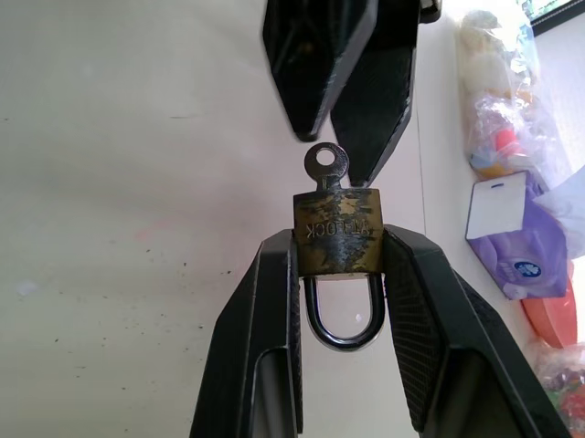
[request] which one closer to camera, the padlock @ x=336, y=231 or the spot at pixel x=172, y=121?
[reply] the padlock @ x=336, y=231
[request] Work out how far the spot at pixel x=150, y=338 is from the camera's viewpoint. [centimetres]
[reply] 14.9 cm
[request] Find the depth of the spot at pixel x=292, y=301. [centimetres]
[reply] 6.9 cm
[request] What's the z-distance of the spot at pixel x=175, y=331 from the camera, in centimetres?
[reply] 15.7 cm
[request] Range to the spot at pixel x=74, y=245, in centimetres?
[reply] 13.7 cm
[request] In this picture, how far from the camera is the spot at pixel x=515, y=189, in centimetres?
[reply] 39.8 cm
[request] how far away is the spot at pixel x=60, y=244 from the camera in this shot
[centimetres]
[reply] 13.4 cm
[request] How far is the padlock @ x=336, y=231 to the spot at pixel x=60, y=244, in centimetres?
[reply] 10.6 cm
